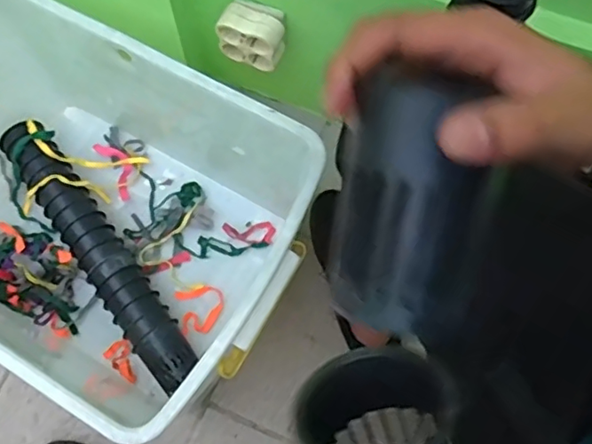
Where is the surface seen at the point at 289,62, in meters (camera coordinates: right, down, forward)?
(-0.010, -0.237, 0.843)

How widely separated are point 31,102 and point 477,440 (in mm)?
814

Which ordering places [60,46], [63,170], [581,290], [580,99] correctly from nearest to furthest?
[580,99] < [581,290] < [60,46] < [63,170]

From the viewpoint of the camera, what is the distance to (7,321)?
2.523ft

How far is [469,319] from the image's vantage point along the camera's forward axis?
0.416m

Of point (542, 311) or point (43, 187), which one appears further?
point (43, 187)

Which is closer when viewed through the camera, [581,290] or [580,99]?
[580,99]

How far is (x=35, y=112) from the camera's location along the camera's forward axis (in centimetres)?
91.5

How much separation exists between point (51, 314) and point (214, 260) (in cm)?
24.4

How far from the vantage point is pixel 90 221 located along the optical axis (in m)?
0.809

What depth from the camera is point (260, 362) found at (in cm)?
82.1

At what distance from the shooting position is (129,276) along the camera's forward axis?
78.0cm

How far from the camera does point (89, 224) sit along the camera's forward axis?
2.648 ft

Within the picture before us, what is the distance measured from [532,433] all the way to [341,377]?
0.178 metres

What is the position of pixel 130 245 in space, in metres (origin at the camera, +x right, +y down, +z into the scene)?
(-0.248, 0.035, 0.845)

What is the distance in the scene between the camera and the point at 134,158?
0.884 metres

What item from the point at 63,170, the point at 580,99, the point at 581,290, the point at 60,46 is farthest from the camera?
the point at 63,170

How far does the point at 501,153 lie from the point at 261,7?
61.7 centimetres

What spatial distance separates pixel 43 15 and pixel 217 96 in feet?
0.863

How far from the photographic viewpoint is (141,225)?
867 millimetres

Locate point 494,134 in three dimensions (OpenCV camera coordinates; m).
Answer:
(0.071, -0.031, 0.209)

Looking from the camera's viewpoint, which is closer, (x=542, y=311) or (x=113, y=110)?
(x=542, y=311)

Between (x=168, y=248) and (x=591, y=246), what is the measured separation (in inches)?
23.65
